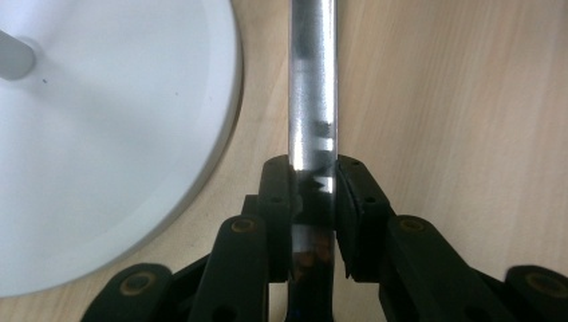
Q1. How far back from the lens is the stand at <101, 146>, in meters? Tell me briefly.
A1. The stand at <101, 146> is at a depth of 0.131 m.

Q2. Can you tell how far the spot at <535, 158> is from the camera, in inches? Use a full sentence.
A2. Relative to the camera, the spot at <535, 158> sits at a depth of 5.5 in.

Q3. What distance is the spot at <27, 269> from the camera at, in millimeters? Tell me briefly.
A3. The spot at <27, 269> is at a depth of 122 mm.

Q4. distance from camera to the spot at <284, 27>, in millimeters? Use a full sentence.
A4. Relative to the camera, the spot at <284, 27> sits at a depth of 147 mm.

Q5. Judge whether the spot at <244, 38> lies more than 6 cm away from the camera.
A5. yes

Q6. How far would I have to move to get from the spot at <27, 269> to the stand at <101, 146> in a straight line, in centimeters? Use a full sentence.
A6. The vector from the spot at <27, 269> to the stand at <101, 146> has a length of 5.9 cm.

